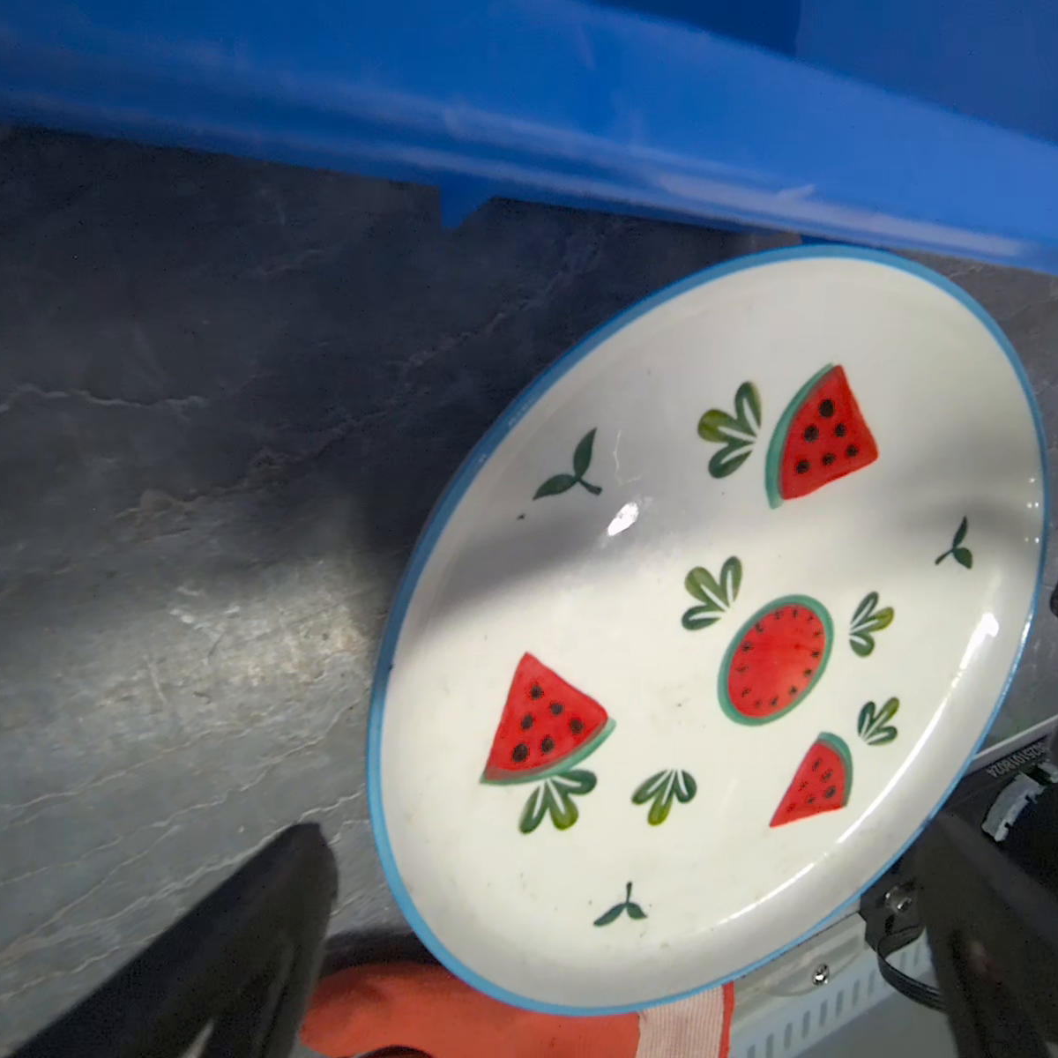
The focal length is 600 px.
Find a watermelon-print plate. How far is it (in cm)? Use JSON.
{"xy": [715, 604], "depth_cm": 15.9}
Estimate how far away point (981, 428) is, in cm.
16.8
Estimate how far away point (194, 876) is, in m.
0.154
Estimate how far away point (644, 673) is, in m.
0.157
